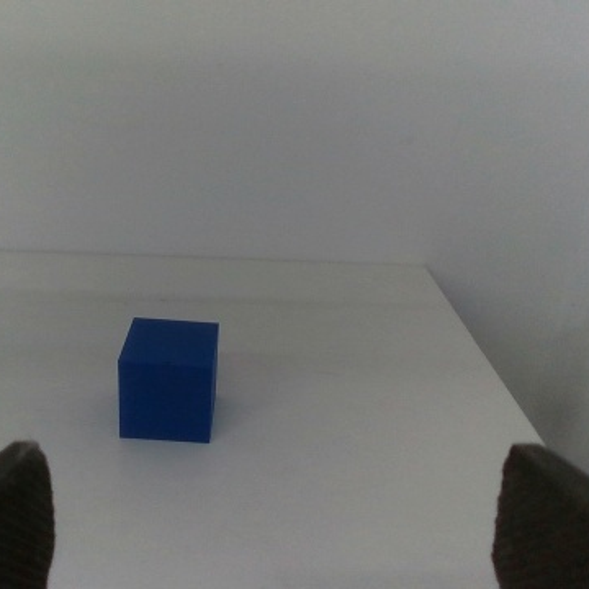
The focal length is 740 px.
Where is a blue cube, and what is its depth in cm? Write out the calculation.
Location: (169, 354)
Edge pixels: (163, 438), (170, 320)
Apparent size = √((170 − 163)² + (438 − 320)²) = 118 px
Actual size ≈ 6.8 cm
Depth = focal length × actual size ÷ apparent size = 740 × 6.8 ÷ 118 = 42.6 cm
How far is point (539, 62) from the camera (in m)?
0.609
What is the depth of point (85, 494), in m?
0.371
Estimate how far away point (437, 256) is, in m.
0.681
